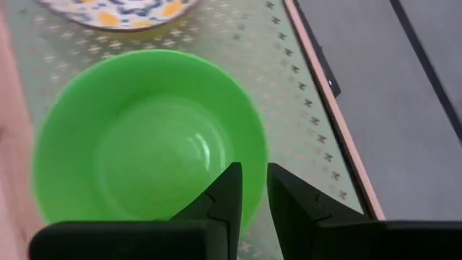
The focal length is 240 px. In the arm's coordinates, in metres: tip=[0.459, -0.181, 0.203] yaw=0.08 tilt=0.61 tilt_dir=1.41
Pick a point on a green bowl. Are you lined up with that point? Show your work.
Green bowl: pixel (153, 122)
Where the gripper would land if lowered straight down: (229, 177)
Gap right in the picture ≈ -0.055 m
Gap up in the picture ≈ 0.033 m
Picture right, in the arm's axes = (cos(yaw), sin(yaw)) = (cos(0.08), sin(0.08)) = (0.997, 0.080)
Picture up, in the arm's axes = (-sin(yaw), cos(yaw)) = (-0.080, 0.997)
Move = gap right × picture right + gap up × picture up = -0.055 × (0.997, 0.080) + 0.033 × (-0.080, 0.997) = (-0.057, 0.029) m
Target = tip + move = (0.459, -0.181) + (-0.057, 0.029) = (0.402, -0.152) m
Distance to move = √((-0.057)² + 0.029²) = 0.064 m
Lined up (within 0.02 m)? 0.064 ≥ 0.02, so no
